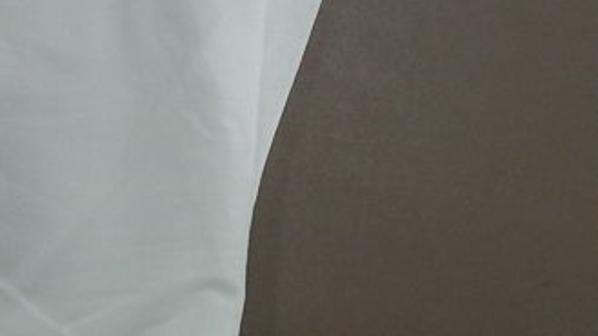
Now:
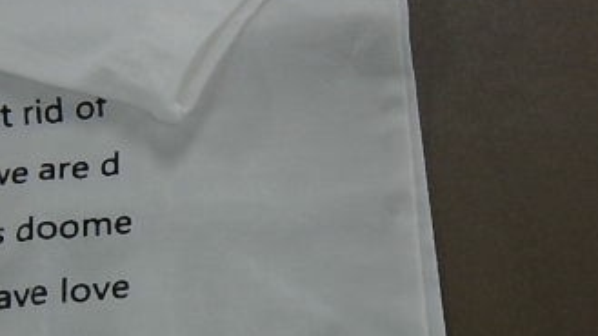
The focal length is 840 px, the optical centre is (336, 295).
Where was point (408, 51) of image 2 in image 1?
out of view
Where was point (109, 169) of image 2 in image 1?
out of view
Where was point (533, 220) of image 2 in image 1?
out of view
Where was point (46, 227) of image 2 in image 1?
out of view
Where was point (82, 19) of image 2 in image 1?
out of view
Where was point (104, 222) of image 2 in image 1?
out of view
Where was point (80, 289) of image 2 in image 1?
out of view
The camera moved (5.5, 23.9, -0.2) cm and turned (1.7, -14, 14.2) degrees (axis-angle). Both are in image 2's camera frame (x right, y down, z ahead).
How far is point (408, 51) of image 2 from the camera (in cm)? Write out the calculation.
Same point in image 1: out of view, so can't triangulate
Estimated depth ≈ 29.6 cm
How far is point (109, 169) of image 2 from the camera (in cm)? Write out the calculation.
Same point in image 1: out of view, so can't triangulate
Estimated depth ≈ 29.1 cm
